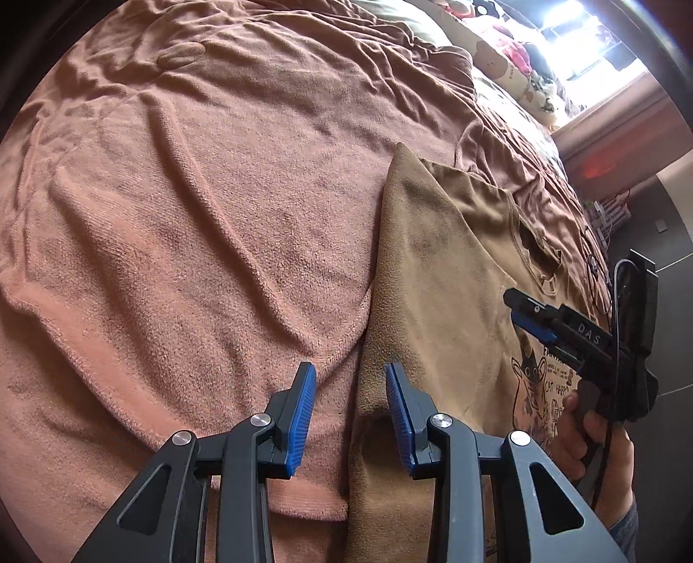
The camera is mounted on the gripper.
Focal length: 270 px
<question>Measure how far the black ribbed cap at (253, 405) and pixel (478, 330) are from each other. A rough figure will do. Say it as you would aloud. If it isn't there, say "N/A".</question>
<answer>N/A</answer>
<question>Guess how far pixel (488, 298) is from the lens. A rough figure will do. Say it as you would aloud.</question>
<answer>twenty-two centimetres</answer>
<question>Where in the image can you see a bed? If it isn't there, say "N/A".</question>
<answer>(195, 217)</answer>
<question>Pick the nearer of pixel (336, 525) and pixel (358, 220).</question>
<answer>pixel (336, 525)</answer>
